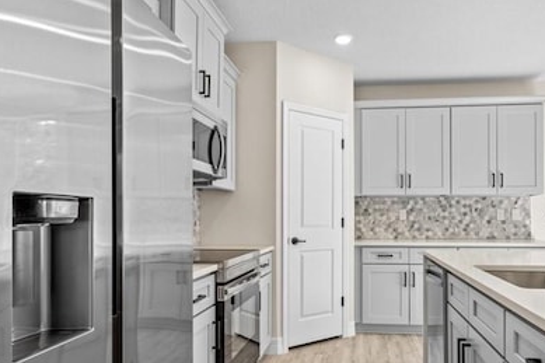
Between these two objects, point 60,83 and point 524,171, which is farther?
point 524,171

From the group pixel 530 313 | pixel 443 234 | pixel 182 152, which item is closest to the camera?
pixel 530 313

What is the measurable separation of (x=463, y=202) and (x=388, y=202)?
824 millimetres

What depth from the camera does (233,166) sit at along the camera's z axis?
4.04 m

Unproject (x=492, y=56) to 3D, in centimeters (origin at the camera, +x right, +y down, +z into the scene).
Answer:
(206, -116, 439)

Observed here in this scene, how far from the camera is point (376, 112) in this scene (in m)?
4.96

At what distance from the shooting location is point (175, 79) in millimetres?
1461

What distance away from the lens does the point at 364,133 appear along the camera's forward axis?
4.97 m

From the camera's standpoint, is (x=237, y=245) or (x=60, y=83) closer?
(x=60, y=83)

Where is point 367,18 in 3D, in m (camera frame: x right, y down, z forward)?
(0.72, -1.21, 3.63)

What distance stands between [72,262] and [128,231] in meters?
0.16

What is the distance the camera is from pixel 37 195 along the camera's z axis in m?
0.84

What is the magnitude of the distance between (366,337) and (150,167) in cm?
366

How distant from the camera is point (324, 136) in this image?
4.35 m

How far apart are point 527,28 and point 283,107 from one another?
2051 millimetres

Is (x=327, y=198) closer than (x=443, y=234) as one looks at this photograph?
Yes

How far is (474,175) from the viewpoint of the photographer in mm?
4788

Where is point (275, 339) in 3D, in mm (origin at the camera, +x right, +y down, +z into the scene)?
(27, 1317, 3840)

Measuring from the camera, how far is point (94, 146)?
1.00 metres

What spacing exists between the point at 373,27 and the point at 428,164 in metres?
1.71

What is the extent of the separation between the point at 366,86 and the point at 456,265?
11.6 ft

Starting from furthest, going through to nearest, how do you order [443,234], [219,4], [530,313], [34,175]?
1. [443,234]
2. [219,4]
3. [530,313]
4. [34,175]

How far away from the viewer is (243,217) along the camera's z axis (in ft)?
13.3
